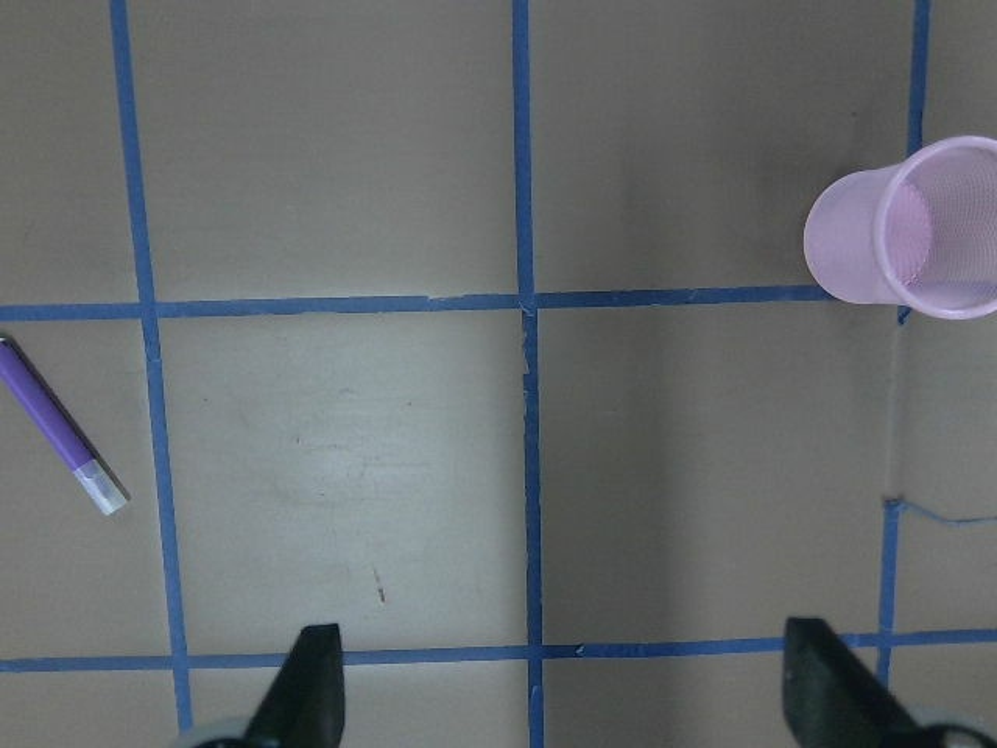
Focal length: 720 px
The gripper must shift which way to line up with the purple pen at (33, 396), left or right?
left
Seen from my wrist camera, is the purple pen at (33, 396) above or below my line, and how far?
up by 1.1 centimetres
